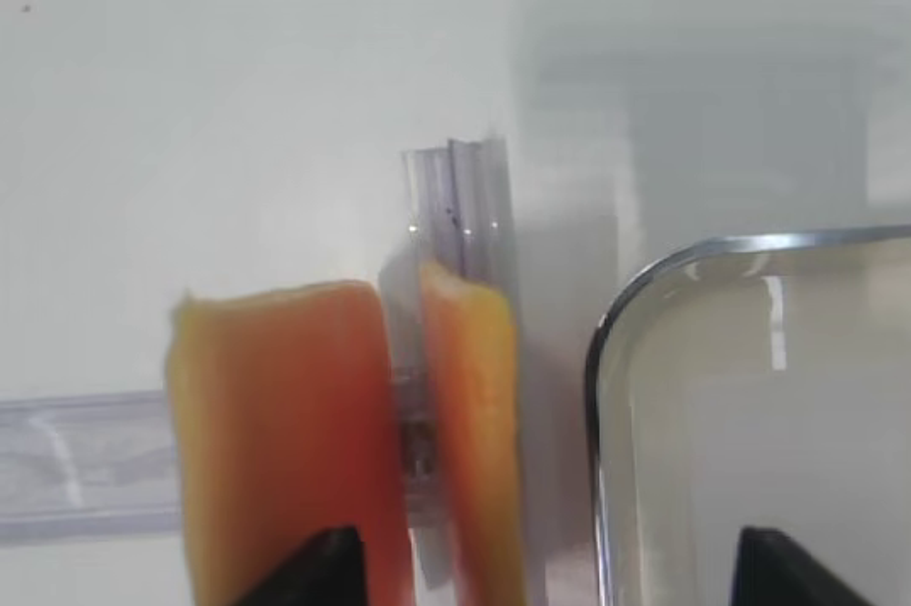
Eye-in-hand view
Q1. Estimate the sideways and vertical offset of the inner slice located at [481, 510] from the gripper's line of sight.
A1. Shift it 9 millimetres left and 16 millimetres up.

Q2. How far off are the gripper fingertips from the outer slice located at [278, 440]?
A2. The fingertips are 42 millimetres from the outer slice located at [278, 440].

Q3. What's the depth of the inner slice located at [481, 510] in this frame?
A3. Looks like 104 millimetres.

